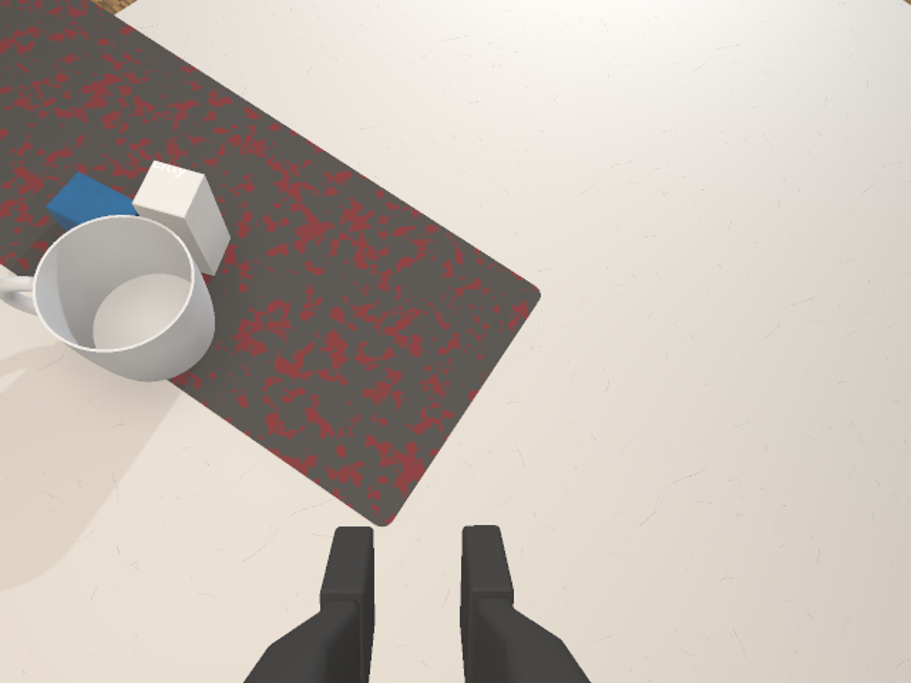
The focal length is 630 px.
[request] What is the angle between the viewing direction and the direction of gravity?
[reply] Roughly 21°
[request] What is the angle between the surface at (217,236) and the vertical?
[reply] Roughly 0°
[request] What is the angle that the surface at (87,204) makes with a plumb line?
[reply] Roughly 90°
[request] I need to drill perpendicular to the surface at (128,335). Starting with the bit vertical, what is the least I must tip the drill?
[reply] Roughly 0°
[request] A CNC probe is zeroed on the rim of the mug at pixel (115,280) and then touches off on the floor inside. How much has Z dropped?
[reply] Roughly 3.0 inches
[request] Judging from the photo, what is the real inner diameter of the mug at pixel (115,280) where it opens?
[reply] Roughly 3.6 inches
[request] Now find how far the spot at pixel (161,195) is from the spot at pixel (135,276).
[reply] Roughly 3.6 inches
